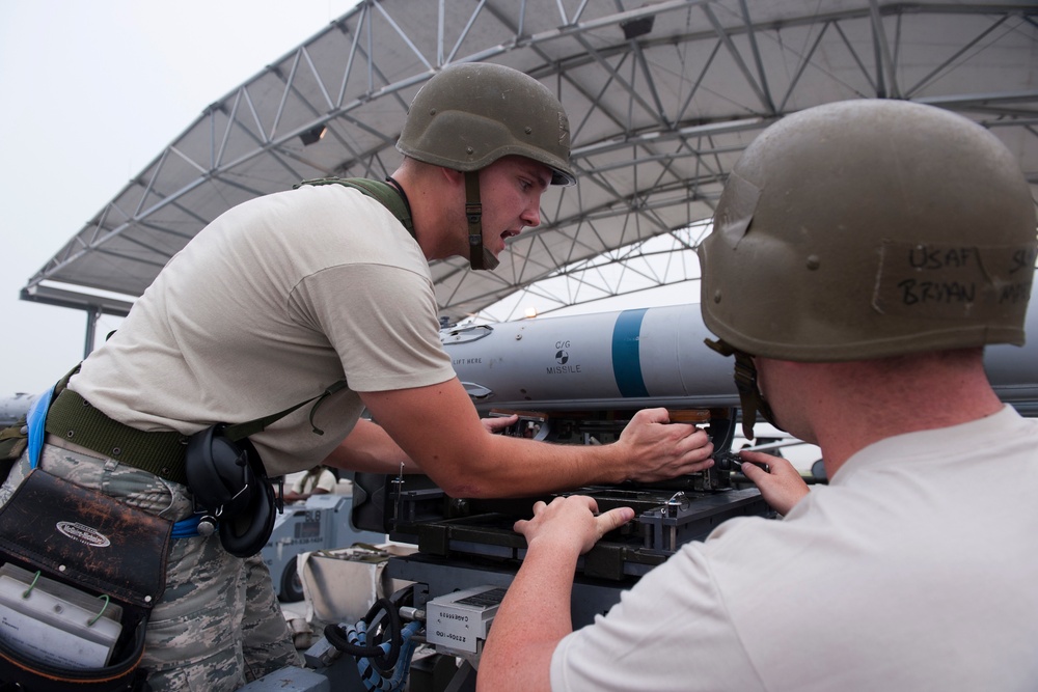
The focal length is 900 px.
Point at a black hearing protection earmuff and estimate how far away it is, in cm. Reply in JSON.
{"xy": [231, 489], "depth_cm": 129.8}
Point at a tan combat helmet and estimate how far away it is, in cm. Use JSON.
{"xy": [486, 131], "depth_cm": 150.2}
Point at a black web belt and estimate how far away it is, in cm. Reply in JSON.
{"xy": [116, 438], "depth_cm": 130.3}
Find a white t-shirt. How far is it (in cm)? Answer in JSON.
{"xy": [275, 325], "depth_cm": 131.8}
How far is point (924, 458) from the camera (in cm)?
87.6
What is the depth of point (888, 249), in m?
0.90
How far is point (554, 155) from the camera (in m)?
1.57
